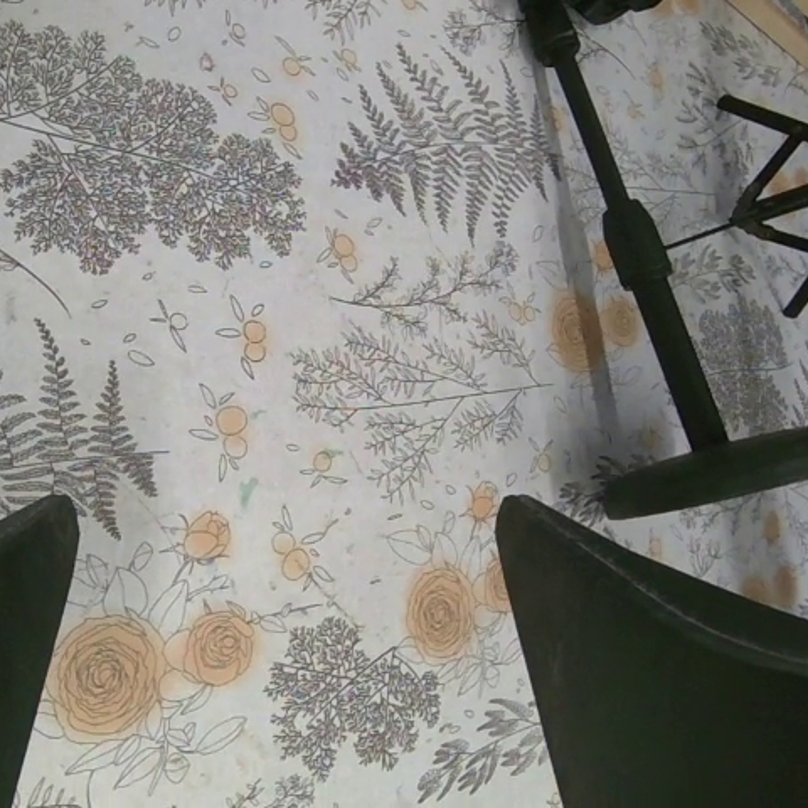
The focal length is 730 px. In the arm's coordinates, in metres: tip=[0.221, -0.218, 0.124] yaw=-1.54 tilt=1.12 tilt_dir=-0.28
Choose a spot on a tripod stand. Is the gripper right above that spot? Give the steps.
Tripod stand: at (726, 470)
Going straight down, the gripper lands at: (113, 512)
Offset right in the image ≈ 0.233 m
Offset up in the image ≈ 0.018 m
Image right, in the arm's axes = (cos(yaw), sin(yaw)) = (cos(-1.54), sin(-1.54)) = (0.031, -1.000)
Image up, in the arm's axes = (-sin(yaw), cos(yaw)) = (1.000, 0.031)
Move = offset right × image right + offset up × image up = 0.233 × (0.031, -1.000) + 0.018 × (1.000, 0.031) = (0.025, -0.232) m
Target = tip + move = (0.221, -0.218) + (0.025, -0.232) = (0.246, -0.450) m
Length of the move = √(0.025² + (-0.232)²) = 0.233 m
Lined up (within 0.02 m)? 0.233 ≥ 0.02, so no
